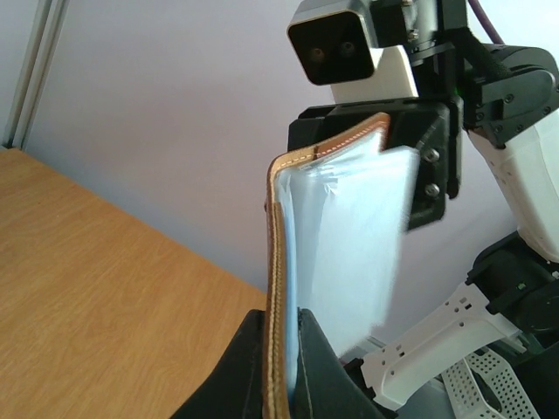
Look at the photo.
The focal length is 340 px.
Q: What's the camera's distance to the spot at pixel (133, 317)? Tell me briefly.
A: Close to 525mm.
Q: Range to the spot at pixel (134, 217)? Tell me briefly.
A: 715mm, roughly.
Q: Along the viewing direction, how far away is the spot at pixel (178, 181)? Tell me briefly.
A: Looks like 714mm.
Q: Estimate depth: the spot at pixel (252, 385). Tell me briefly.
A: Maybe 62mm.
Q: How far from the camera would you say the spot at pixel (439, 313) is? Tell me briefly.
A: Approximately 439mm.
